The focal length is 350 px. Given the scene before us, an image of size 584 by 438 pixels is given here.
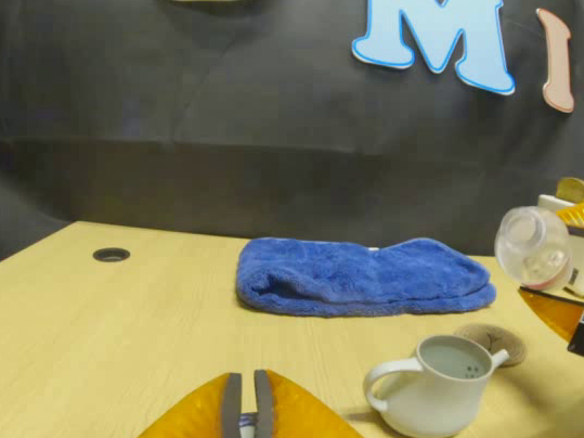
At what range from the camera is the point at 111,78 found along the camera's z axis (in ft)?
1.695

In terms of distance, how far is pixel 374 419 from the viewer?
9.34 inches

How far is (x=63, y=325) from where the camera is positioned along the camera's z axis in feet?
0.963

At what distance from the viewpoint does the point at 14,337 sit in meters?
0.247

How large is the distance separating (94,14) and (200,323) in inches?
24.83

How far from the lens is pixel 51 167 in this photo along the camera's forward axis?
1.807ft

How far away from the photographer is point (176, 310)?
375mm

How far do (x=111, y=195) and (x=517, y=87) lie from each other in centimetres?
92.4

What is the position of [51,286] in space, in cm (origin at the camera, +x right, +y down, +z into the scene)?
(-31.3, 10.2, 36.7)

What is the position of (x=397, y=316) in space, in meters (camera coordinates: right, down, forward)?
(0.141, 0.143, 0.427)

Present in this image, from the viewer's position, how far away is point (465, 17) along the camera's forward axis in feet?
1.885

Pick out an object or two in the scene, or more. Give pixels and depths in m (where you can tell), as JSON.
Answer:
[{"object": "round brown coaster", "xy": [493, 342], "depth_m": 0.349}, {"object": "folded blue towel", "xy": [362, 275], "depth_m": 0.460}, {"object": "uncapped clear water bottle", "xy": [531, 246]}, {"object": "white teapot", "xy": [432, 387], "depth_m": 0.204}, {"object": "wooden table", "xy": [38, 355], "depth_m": 0.236}]

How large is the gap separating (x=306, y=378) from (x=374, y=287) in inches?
7.53

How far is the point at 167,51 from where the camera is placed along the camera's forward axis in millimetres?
528

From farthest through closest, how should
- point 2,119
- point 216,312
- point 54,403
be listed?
point 2,119 → point 216,312 → point 54,403

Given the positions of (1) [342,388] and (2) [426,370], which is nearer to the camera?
(2) [426,370]

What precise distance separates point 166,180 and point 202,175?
7.0 cm

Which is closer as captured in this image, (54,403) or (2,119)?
(54,403)
